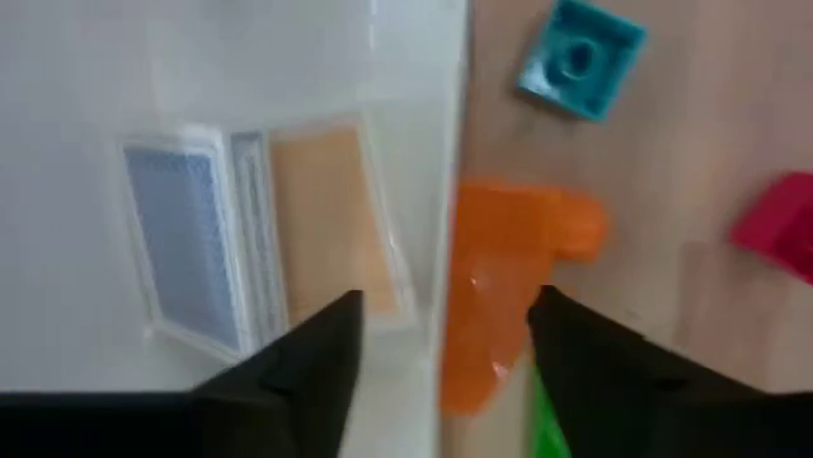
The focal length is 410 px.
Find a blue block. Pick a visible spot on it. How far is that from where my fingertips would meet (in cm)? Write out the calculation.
Where the fingertips would meet: pixel (448, 304), depth ≈ 11.0 cm
Blue block: pixel (582, 56), depth ≈ 13.9 cm
Forward = object depth - fingertip depth = 13.9 - 11.0 = 2.9 cm
Right of the fingertips ≈ 4.9 cm
Down from the fingertips ≈ -7.9 cm
Distance = sqrt(forward^2 + right^2 + down^2) = sqrt(2.9^2 + 4.9^2 + (-7.9)^2) = 9.7 cm
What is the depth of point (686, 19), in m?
0.150
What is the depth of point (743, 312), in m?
0.176
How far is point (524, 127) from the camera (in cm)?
16.6
